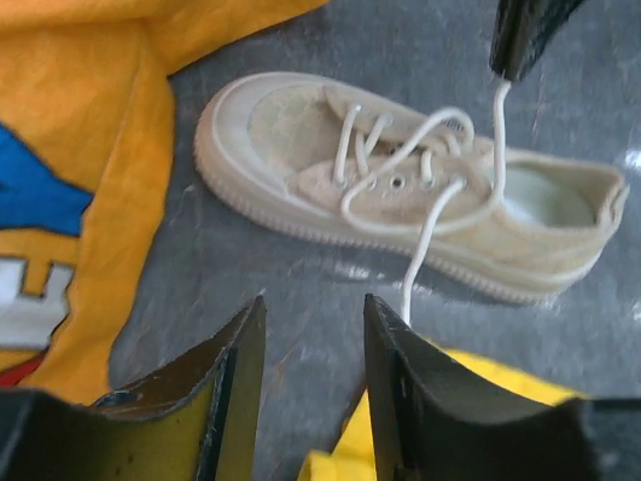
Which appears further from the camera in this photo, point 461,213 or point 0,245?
point 461,213

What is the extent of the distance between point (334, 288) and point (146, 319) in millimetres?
116

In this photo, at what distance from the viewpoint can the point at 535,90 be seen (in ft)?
1.152

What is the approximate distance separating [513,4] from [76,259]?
0.739ft

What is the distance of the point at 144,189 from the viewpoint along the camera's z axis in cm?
26.5

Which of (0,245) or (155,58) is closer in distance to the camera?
(0,245)

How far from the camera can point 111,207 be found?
24.7 cm

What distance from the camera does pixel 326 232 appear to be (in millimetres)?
279

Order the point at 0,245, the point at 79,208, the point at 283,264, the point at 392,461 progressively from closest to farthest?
the point at 392,461, the point at 0,245, the point at 79,208, the point at 283,264

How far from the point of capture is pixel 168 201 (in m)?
0.304

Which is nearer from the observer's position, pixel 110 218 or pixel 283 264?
pixel 110 218

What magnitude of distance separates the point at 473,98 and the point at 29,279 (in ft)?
0.987

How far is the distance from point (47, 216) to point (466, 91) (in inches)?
11.13

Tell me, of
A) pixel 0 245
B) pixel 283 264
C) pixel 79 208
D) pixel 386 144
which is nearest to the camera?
pixel 0 245

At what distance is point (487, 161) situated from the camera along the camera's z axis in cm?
24.6

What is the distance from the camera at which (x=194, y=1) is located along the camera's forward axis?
280 millimetres

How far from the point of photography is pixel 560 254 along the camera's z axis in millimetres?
244

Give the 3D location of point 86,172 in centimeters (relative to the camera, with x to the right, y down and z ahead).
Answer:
(-11.3, -3.3, 22.7)

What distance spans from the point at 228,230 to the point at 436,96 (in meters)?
0.177

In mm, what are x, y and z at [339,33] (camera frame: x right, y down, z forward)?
(14, -152, 349)

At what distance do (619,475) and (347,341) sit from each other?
26.3 cm

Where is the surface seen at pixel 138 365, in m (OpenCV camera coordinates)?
(-0.107, 0.073, 0.275)

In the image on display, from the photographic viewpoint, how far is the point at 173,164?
0.310 m
